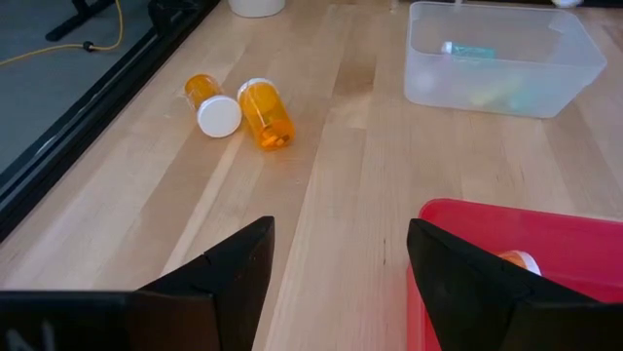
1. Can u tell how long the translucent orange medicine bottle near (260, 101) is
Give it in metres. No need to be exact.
~0.08 m.
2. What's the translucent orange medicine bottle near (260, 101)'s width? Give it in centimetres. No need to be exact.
~4 cm.
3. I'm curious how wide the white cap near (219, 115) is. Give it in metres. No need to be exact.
~0.04 m.
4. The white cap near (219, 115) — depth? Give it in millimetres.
~321 mm.
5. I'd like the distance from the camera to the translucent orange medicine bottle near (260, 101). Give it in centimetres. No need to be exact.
~32 cm.
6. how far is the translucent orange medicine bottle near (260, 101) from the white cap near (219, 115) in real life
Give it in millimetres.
~44 mm.
